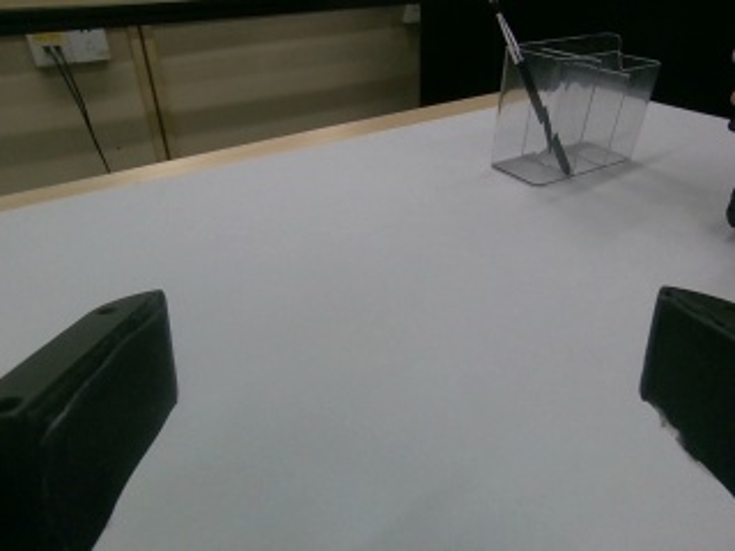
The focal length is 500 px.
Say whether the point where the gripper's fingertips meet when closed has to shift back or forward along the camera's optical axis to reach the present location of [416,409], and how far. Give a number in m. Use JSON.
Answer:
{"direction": "forward", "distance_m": 0.104}

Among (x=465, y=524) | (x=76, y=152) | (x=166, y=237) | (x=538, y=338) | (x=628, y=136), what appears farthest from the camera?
(x=76, y=152)

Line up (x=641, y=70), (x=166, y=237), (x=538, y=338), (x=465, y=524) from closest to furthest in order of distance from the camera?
(x=465, y=524) → (x=538, y=338) → (x=166, y=237) → (x=641, y=70)

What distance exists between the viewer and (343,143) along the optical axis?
1.638 ft

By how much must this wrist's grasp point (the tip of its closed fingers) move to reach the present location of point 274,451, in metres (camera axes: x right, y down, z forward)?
(-0.045, 0.063, 0.086)

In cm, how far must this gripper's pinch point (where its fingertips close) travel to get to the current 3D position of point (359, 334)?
14.9

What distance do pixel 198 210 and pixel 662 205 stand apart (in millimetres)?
355

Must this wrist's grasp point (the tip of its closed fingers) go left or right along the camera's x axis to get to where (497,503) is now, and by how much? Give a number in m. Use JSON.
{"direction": "right", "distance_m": 0.040}

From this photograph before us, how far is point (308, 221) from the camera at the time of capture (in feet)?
1.19

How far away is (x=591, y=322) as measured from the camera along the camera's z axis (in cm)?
26.9

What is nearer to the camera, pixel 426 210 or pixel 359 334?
pixel 359 334

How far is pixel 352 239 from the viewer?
1.112 feet

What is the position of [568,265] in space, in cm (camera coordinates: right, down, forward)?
(12.6, -0.7, 31.6)

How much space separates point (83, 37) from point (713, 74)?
135.3 cm

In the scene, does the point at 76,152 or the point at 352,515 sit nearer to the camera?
the point at 352,515

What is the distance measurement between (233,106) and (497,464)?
154.2 cm

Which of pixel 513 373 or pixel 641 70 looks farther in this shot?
pixel 641 70

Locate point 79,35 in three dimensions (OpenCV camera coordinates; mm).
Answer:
(-707, -589, 1202)

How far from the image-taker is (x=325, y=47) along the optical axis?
162.8 centimetres

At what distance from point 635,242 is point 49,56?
136.7cm

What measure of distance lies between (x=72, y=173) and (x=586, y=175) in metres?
1.36

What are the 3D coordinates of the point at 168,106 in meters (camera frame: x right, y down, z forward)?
(-0.574, -0.487, 1.425)

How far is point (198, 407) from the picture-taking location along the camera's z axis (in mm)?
217

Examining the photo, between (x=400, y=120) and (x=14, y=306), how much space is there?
0.48 meters

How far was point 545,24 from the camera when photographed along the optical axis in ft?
3.58

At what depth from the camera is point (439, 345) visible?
0.25 meters

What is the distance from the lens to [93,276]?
0.984 feet
